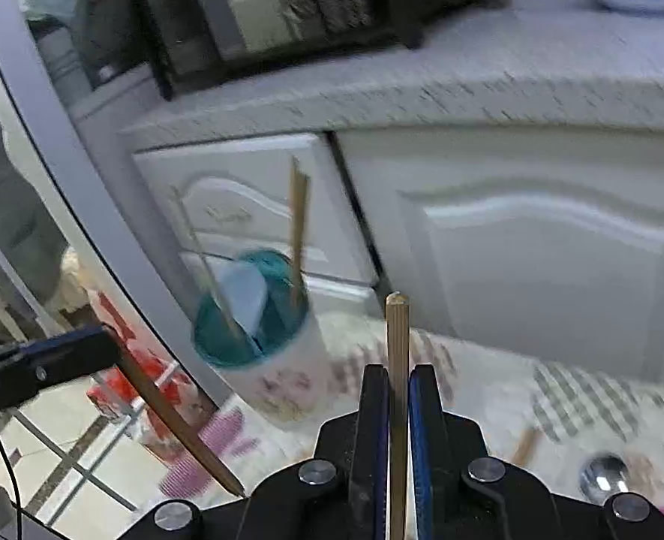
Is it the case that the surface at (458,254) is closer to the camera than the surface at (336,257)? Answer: Yes
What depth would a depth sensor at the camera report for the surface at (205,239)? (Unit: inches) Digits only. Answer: 31.3
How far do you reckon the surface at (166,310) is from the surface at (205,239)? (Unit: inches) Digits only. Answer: 8.4
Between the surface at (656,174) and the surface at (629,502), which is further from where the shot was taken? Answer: surface at (656,174)
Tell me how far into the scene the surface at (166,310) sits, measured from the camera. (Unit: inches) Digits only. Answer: 35.9
